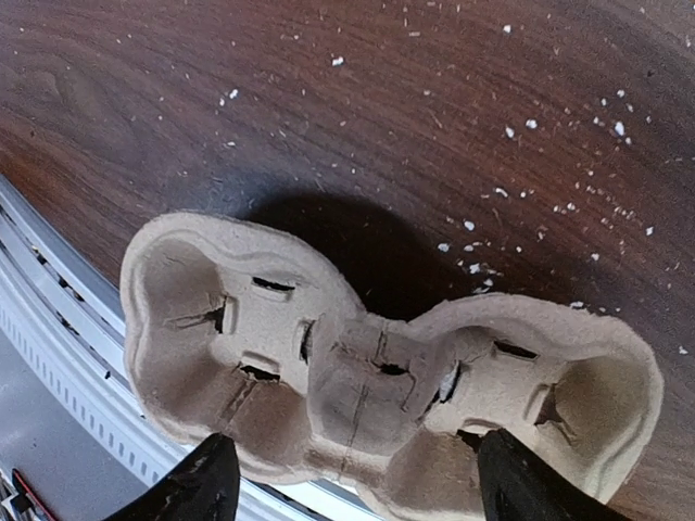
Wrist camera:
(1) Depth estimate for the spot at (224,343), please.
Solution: It's roughly 6.8 in from the lens.
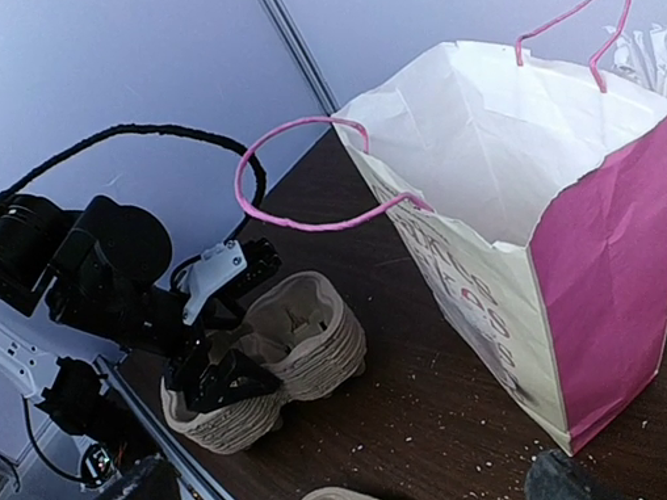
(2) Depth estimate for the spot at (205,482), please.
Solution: It's roughly 18.0 in from the lens.
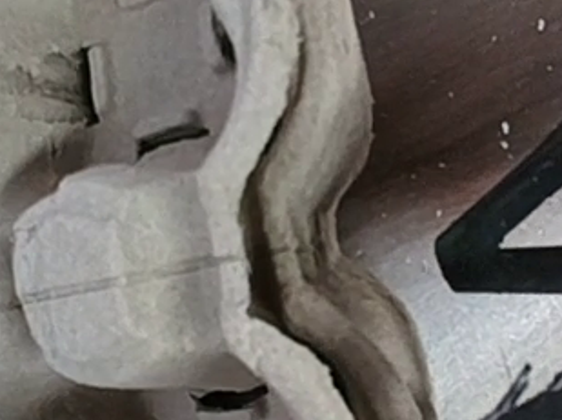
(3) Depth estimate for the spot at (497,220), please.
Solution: It's roughly 5.7 in from the lens.
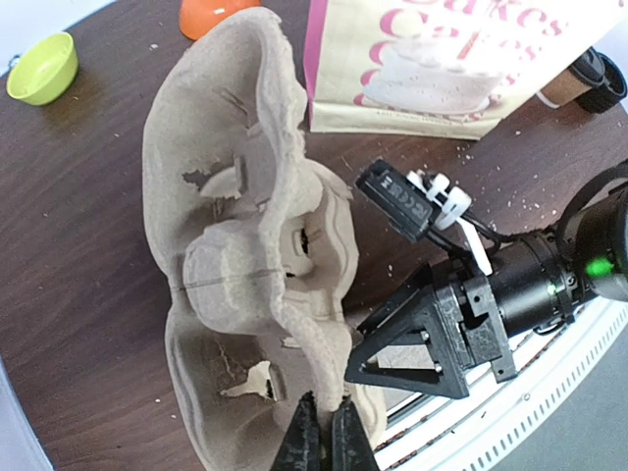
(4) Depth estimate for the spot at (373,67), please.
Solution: It's roughly 8.9 in from the lens.
